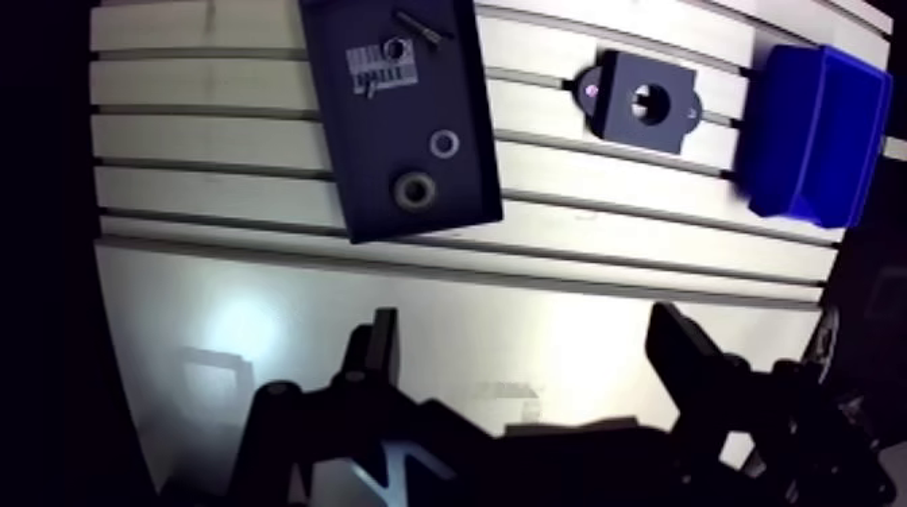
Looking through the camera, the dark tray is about 40 cm away.
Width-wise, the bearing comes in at 4 cm.
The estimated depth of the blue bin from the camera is 34 cm.
